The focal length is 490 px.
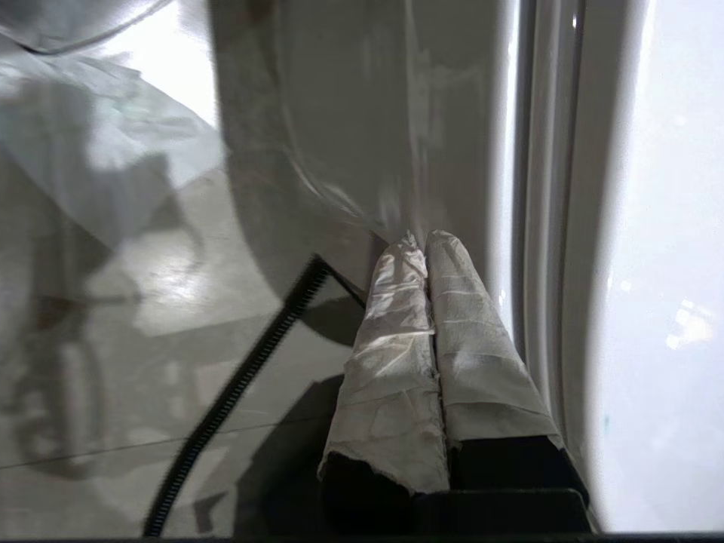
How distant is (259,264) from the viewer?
0.58 metres

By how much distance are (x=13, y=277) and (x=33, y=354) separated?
83 millimetres

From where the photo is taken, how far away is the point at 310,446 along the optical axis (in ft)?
2.15

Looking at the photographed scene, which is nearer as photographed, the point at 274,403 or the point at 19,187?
the point at 19,187

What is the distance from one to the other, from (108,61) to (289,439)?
481 millimetres

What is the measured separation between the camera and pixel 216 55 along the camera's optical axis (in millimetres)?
508

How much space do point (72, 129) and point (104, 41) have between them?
3.63 inches

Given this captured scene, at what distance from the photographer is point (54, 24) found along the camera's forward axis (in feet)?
1.43

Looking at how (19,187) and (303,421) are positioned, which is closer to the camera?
(19,187)

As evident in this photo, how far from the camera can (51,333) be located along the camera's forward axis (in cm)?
52.0

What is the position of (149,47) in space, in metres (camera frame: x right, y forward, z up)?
(-0.209, 0.486, 0.222)

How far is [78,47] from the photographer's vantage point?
470 mm

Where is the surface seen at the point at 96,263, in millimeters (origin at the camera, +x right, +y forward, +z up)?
(-284, 528, 8)

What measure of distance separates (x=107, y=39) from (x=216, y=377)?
14.79 inches

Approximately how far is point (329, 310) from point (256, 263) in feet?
0.39

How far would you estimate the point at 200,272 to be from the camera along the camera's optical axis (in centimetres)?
56.0

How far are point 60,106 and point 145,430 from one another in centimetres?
35.9

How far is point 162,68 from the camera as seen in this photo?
497mm

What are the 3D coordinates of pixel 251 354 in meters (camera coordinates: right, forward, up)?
(-0.135, 0.601, -0.103)

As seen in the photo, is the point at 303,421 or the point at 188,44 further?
the point at 303,421

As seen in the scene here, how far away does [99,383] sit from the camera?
21.34 inches
